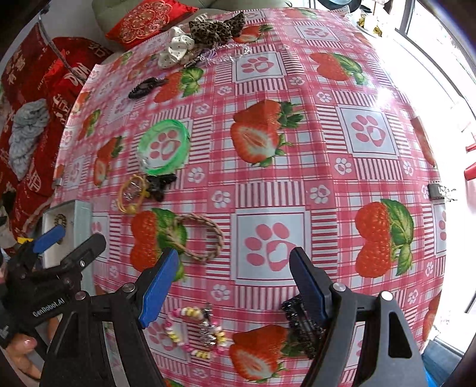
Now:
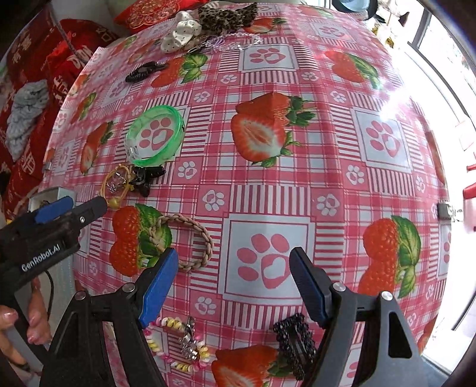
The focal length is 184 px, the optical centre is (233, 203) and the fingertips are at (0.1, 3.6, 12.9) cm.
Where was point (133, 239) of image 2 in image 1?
[152, 240]
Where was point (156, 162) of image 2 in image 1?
[168, 170]
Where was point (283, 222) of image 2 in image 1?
[282, 212]
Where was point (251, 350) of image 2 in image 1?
[264, 331]
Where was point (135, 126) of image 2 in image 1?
[144, 139]
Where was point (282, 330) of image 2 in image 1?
[290, 309]
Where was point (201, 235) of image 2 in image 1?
[213, 230]
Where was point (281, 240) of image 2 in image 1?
[282, 228]
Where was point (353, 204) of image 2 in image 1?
[343, 191]
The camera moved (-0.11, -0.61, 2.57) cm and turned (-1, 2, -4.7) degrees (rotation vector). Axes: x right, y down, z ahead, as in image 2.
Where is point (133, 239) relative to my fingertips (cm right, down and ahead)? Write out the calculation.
Match in image 1: (152, 240)
Lens distortion: too large to triangulate
Depth by eye ≈ 16.7 cm
Right of the camera ≈ -10.3 cm
Down from the camera ≈ 3.7 cm
From the fingertips = (right, down, depth) - fingertips = (-10.3, 3.7, 16.7) - (0.1, 3.6, 12.9) = (-10.4, 0.1, 3.8) cm
Is that point where the fingertips would close? no
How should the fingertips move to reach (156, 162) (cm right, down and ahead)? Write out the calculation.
Match in image 1: (168, 170)
Lens distortion: small
Corrected for the turn = (168, 170) rotated by (1, -2, 4.7) degrees = (164, 161)
Shift in x = 164 - 156 = 8 px, too small to triangulate
Depth by eye ≈ 16.9 cm
Right of the camera ≈ -7.7 cm
Down from the camera ≈ -4.1 cm
From the fingertips = (right, down, depth) - fingertips = (-7.7, -4.1, 16.9) - (0.1, 3.6, 12.9) = (-7.8, -7.7, 4.0) cm
Is that point where the fingertips would close? no
